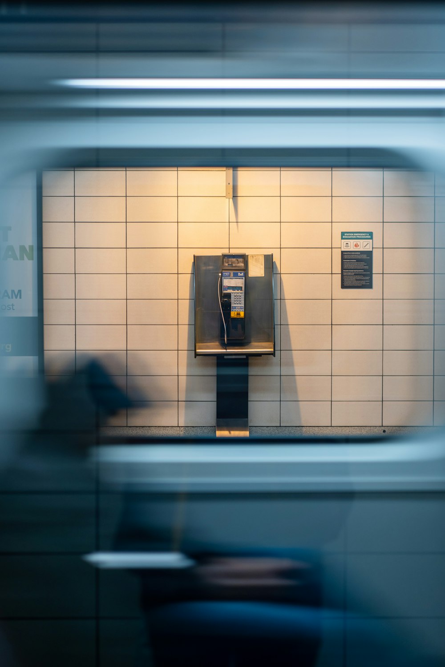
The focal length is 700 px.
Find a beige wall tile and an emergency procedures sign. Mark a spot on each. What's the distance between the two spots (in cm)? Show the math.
Beige wall tile: at (151, 235), depth ≈ 414.6 cm
Emergency procedures sign: at (356, 260), depth ≈ 415.0 cm
Gap across the image ≈ 122.2 cm
Depth gap = 415.0 − 414.6 = 0.4 cm
Distance = √(gap across the image² + depth gap²) = √(122.2² + 0.4²) = 122.2 cm
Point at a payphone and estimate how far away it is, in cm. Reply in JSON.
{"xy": [234, 326], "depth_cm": 457.8}
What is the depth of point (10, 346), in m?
4.146
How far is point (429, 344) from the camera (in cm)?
417.4
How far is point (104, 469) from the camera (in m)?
4.117
